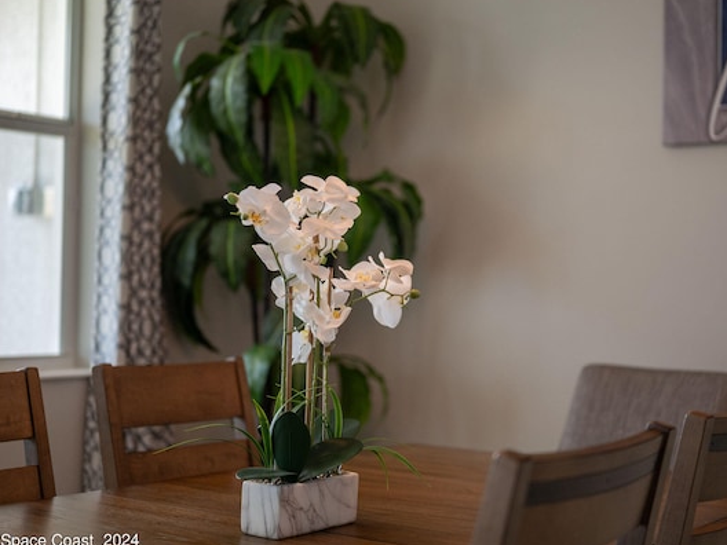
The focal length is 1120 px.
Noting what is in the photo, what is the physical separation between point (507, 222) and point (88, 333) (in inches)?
63.8

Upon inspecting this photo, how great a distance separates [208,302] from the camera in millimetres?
4501

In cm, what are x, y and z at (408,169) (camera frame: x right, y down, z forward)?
(18, -42, 456)

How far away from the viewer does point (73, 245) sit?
13.5 ft

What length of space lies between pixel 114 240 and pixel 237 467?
1524mm

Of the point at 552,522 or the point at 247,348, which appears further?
the point at 247,348

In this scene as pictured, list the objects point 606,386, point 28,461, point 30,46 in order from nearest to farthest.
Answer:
1. point 28,461
2. point 606,386
3. point 30,46

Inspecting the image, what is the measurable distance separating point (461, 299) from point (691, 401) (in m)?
1.50

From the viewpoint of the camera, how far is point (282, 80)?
4027mm

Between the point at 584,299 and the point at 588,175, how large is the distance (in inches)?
18.0

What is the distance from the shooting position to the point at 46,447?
225 centimetres

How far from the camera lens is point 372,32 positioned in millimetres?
4247

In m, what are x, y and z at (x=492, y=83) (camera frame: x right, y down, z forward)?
(0.50, -0.74, 4.36)

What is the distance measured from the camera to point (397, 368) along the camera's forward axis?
4572mm

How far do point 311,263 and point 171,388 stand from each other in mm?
846

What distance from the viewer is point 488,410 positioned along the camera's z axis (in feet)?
14.1

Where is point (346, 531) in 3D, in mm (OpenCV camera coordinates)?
(-29, 436, 1875)

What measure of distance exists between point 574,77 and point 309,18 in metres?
1.05

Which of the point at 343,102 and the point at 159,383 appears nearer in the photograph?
the point at 159,383

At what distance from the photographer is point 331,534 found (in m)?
1.86

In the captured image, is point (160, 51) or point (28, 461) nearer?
point (28, 461)

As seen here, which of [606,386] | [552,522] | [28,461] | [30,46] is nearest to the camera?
[552,522]

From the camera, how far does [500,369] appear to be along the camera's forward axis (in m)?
4.28
